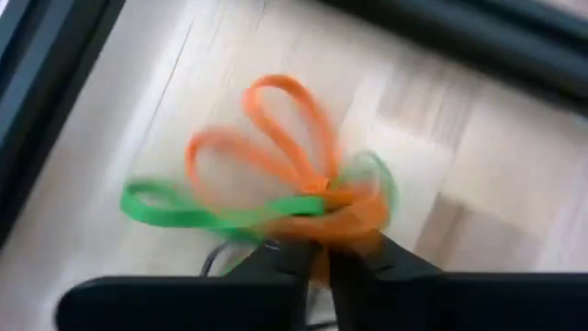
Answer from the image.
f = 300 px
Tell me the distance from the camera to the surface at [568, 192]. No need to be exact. 109 mm
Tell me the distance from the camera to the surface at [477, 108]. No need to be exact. 110 mm
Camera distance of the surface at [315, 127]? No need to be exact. 109 mm
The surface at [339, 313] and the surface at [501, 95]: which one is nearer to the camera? The surface at [339, 313]
